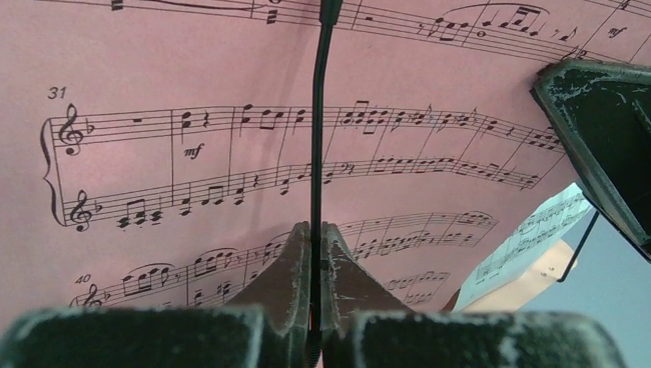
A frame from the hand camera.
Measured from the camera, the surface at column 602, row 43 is 14.2 centimetres away.
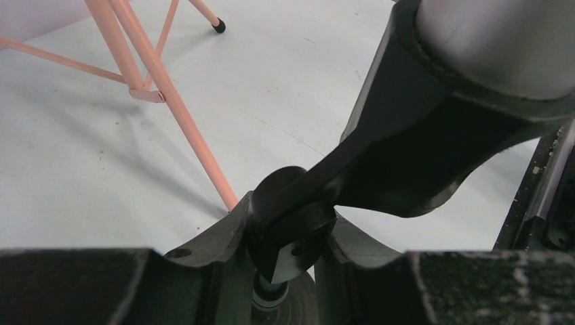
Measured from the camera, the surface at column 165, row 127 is 38.7 centimetres away.
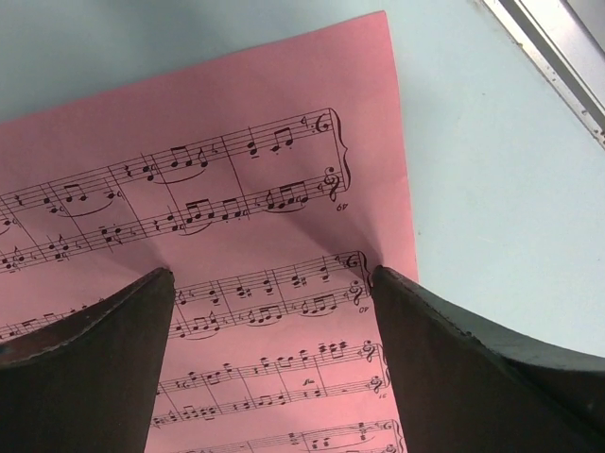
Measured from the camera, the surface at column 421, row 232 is 14.3 centimetres away.
